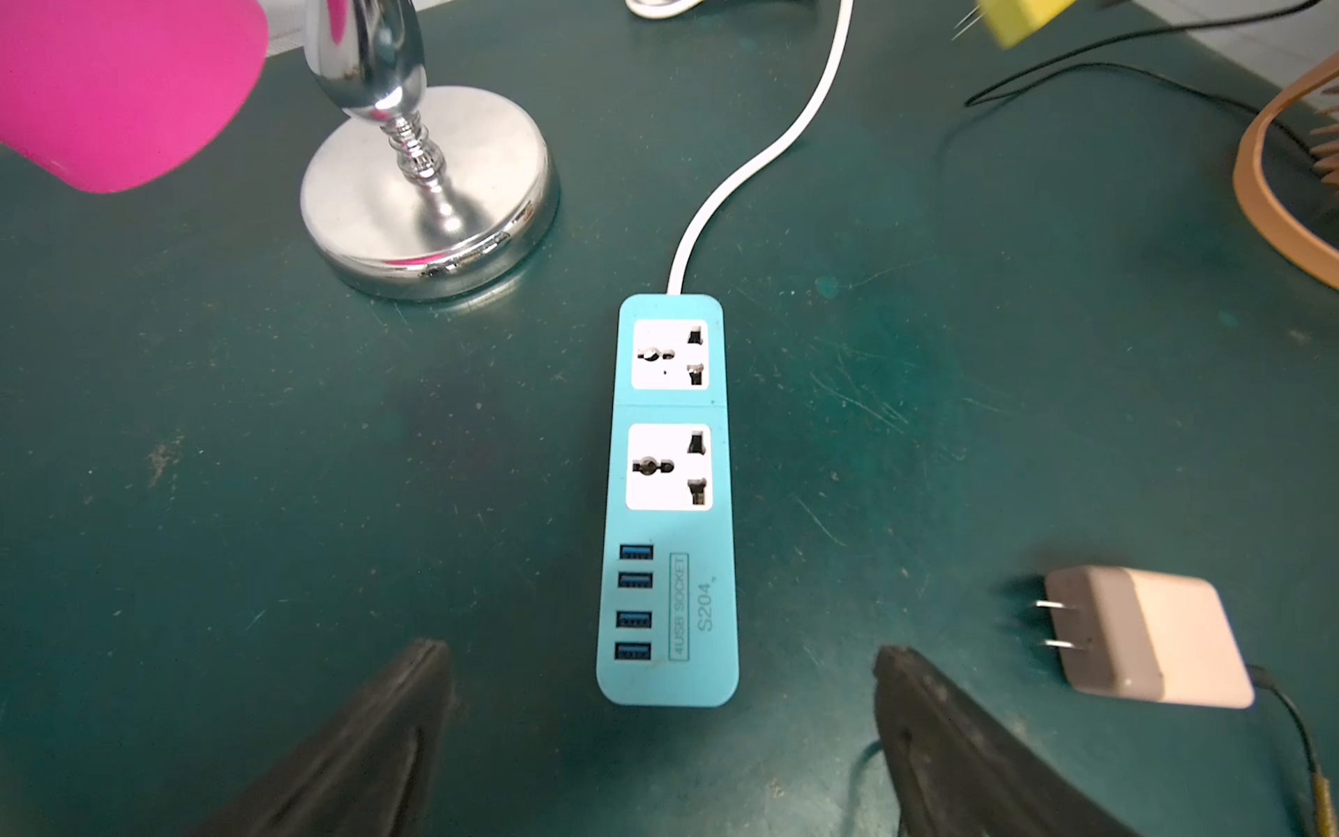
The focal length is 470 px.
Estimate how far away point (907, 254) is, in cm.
26.3
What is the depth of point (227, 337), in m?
0.247
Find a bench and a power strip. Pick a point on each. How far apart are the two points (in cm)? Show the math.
Bench: at (217, 471), depth ≈ 21.7 cm
Power strip: at (671, 501), depth ≈ 17.9 cm
Difference across the image ≈ 21.0 cm
Depth difference = 21.7 - 17.9 = 3.8 cm
Total distance = sqrt(difference across the image^2 + depth difference^2) = sqrt(21.0^2 + 3.8^2) = 21.3 cm
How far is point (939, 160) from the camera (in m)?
0.293
